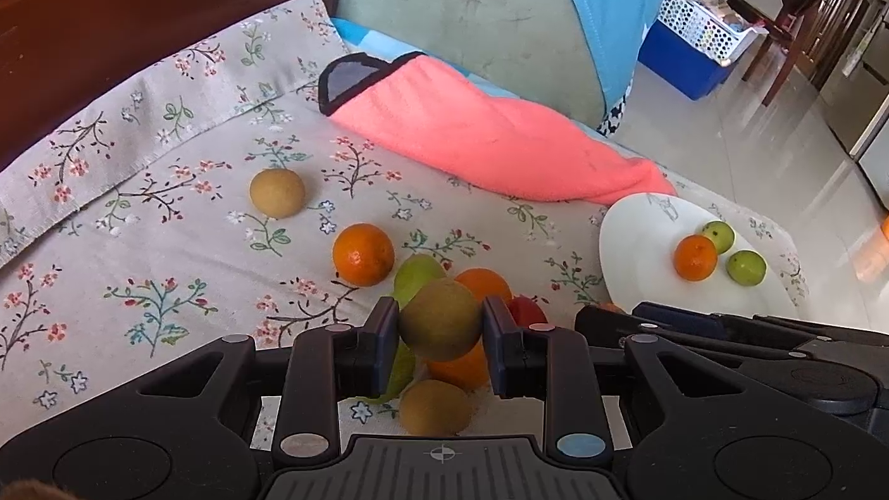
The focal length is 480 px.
[request] Is a gripper opening of 1 cm wide enough to fit around the brown-green fruit at (x=441, y=320)? (yes/no)
[reply] No
[request] which direction in depth does the brown-green fruit at (x=441, y=320) travel to get to the flowery cloth at (x=121, y=246): farther from the camera or closer to it?
[reply] Farther
[request] If the brown-green fruit at (x=441, y=320) stays put, which way does the flowery cloth at (x=121, y=246) go to reach it, right or left?
[reply] Right
